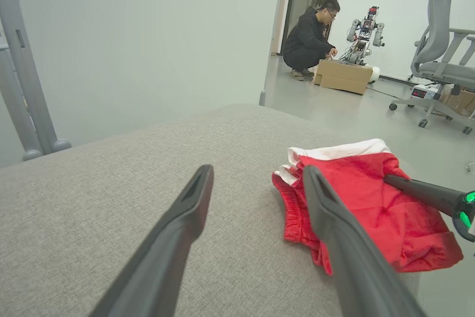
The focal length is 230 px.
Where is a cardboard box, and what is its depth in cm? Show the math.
Position in the image: (342, 76)
Edges: (317, 71), (368, 82)
Span in pixels = √((368 − 317)² + (82 − 71)²) = 52 px
Real span ≈ 58.4 cm
Depth = focal length × real span ÷ span in pixels = 230 × 58.4 ÷ 52 = 258.3 cm
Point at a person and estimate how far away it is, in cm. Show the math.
Position in the image: (309, 39)
Edges: (297, 22), (333, 56)
Span in pixels = √((333 − 297)² + (56 − 22)²) = 50 px
Real span ≈ 60.4 cm
Depth = focal length × real span ÷ span in pixels = 230 × 60.4 ÷ 50 = 277.8 cm
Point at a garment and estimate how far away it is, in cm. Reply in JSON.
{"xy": [371, 204], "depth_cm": 24.0}
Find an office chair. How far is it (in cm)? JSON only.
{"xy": [445, 69], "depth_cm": 180.2}
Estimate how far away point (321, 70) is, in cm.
263.5
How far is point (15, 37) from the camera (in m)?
0.442
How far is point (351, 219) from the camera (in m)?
0.076
